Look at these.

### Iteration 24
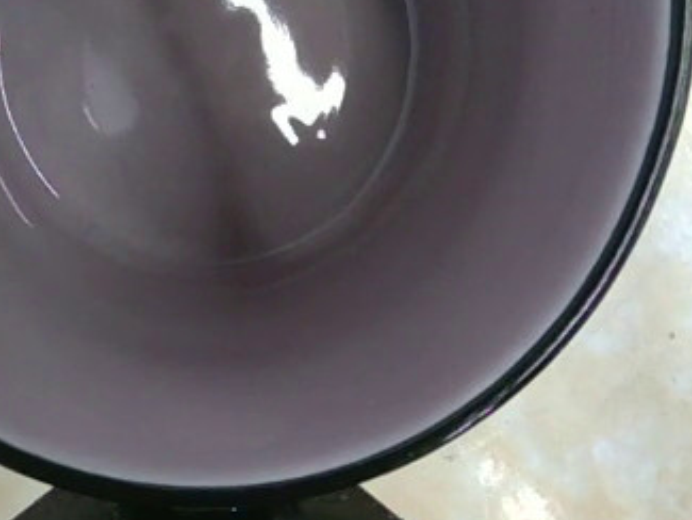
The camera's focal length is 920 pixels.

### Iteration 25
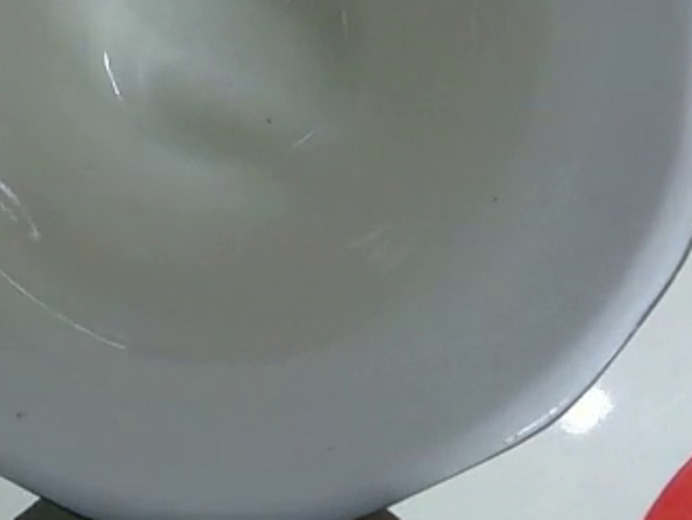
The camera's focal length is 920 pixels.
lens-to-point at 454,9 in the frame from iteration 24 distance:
5 inches.
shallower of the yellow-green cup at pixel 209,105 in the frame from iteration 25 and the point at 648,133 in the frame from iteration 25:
The point at 648,133 in the frame from iteration 25.
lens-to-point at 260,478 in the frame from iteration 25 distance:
3 inches.
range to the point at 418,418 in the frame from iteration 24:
4 inches.
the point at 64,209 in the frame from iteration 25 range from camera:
4 inches.
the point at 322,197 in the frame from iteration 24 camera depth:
5 inches.
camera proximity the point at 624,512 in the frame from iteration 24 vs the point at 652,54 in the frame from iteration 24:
The point at 652,54 in the frame from iteration 24.
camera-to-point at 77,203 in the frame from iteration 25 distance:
4 inches.
